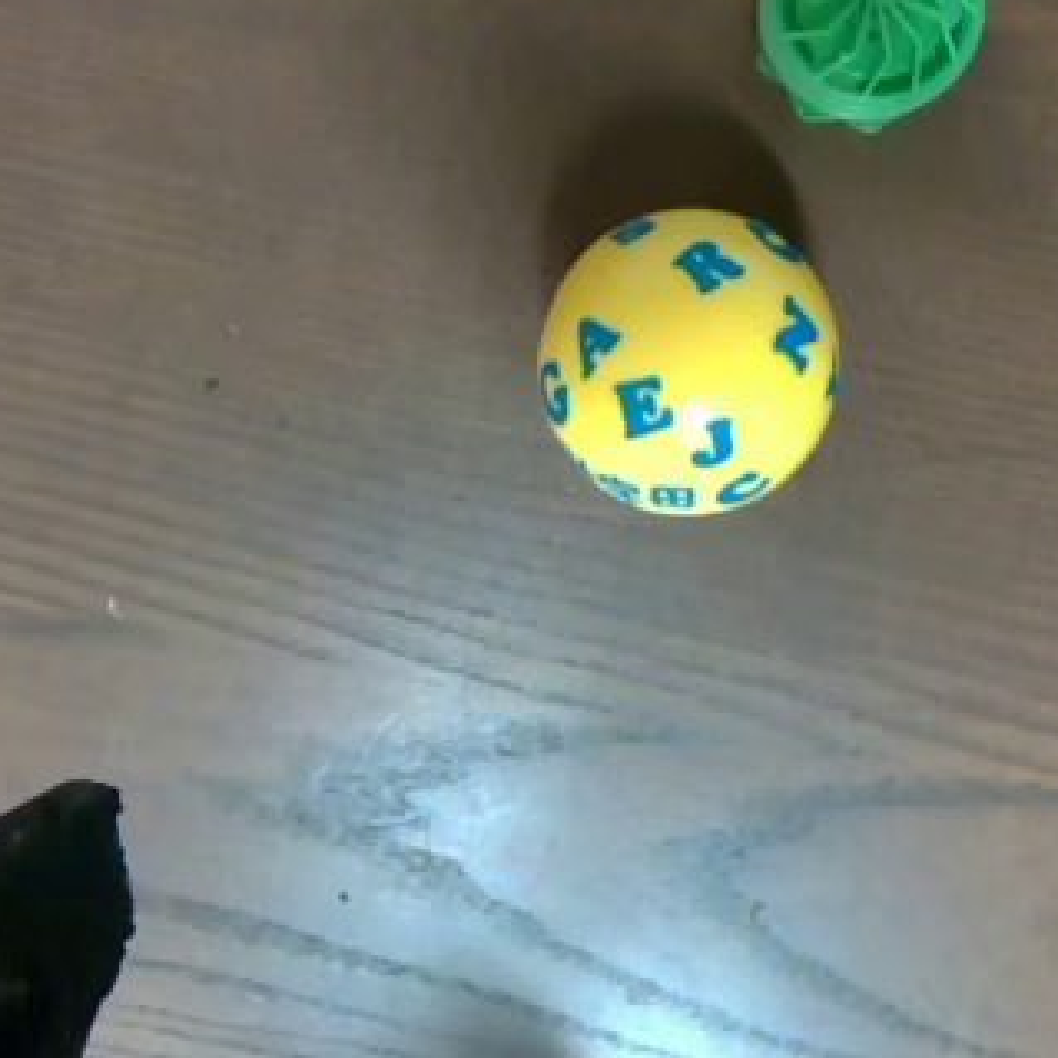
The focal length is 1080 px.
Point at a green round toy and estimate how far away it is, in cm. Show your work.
Pixel: (870, 1)
Opposite edges: (761, 8), (983, 8)
Size in the image = 983 - 761 = 222 px
Real size: about 5.0 cm
Depth = focal length * real size / size in the image = 1080 * 5.0 / 222 = 24.3 cm
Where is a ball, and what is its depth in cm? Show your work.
Pixel: (688, 363)
Opposite edges: (689, 210), (689, 512)
Size in the image = 512 - 210 = 302 px
Real size: about 6.1 cm
Depth = focal length * real size / size in the image = 1080 * 6.1 / 302 = 21.8 cm
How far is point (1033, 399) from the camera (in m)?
0.274
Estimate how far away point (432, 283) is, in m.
0.270
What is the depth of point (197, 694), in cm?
27.4
